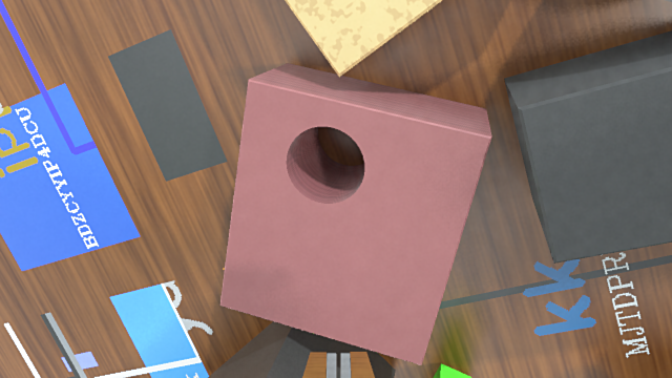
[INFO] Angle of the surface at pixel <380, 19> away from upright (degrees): 90
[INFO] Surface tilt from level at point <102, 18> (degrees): 0
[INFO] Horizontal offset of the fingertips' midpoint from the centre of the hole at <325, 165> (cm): 3.6
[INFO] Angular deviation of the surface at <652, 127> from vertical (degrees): 90
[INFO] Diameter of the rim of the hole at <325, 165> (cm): 2.5
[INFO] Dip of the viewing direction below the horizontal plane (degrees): 67
